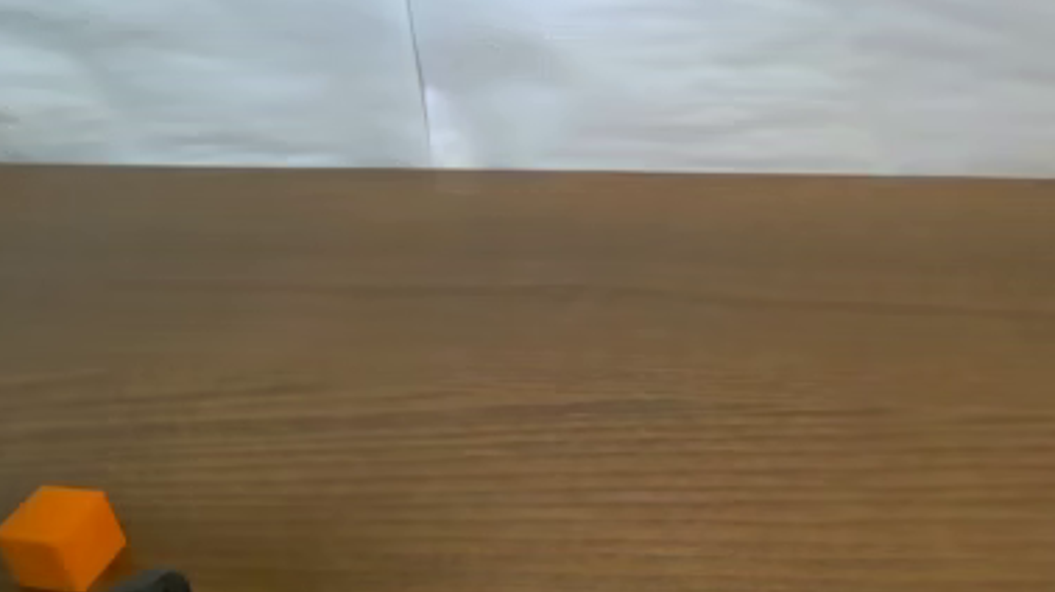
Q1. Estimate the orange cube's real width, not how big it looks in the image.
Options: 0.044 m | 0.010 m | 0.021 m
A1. 0.044 m

